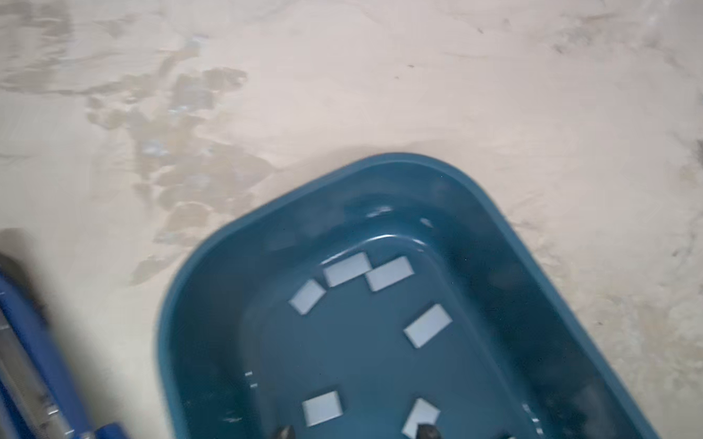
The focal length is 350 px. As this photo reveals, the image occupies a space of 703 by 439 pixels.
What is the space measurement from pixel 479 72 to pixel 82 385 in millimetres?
338

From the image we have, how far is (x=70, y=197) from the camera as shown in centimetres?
25.8

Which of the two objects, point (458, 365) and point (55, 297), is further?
point (55, 297)

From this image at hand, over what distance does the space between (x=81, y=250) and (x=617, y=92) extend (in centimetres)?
40.1

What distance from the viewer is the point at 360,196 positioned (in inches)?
7.77

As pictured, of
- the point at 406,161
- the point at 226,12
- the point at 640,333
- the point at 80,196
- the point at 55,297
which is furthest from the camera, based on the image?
the point at 226,12

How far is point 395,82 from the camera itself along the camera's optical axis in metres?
0.287

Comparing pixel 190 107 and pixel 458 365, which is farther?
pixel 190 107

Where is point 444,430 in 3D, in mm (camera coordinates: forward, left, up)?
(183, -50, -107)

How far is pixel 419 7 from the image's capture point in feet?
1.050

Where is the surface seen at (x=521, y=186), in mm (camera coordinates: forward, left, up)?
(246, -118, 21)

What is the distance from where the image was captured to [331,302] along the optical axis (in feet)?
0.701

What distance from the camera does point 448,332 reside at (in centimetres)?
20.4

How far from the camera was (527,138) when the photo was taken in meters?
0.262

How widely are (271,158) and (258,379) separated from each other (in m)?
0.143

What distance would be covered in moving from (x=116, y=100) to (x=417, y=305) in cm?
27.6

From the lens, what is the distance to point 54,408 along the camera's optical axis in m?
0.178

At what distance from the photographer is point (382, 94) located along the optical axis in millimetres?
283

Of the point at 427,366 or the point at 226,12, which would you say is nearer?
the point at 427,366

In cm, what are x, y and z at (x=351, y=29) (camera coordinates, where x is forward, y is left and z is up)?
(31.2, 0.0, 14.9)

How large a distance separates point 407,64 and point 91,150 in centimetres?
25.1

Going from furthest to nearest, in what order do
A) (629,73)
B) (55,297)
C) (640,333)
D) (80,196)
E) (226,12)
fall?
(226,12)
(629,73)
(80,196)
(55,297)
(640,333)

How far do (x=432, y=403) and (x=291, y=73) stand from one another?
0.816ft
